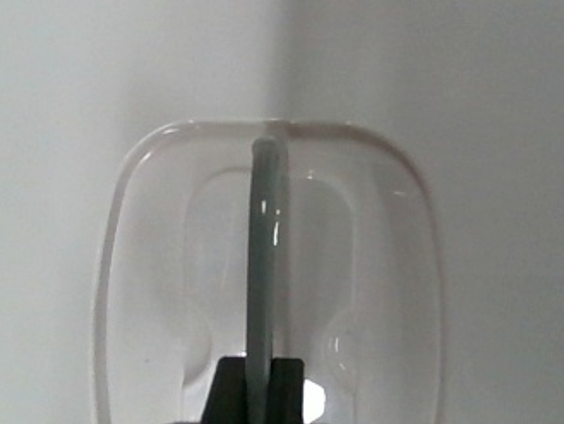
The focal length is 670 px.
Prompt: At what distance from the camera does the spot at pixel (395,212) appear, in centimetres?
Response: 19.1 cm

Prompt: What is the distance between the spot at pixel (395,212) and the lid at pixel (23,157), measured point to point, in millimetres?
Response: 111 mm

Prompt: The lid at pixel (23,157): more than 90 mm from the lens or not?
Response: yes

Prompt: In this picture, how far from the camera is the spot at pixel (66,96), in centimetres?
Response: 19.6 cm

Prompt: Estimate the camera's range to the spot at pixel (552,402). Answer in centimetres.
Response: 18.5 cm

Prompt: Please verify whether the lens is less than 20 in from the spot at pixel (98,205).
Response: yes

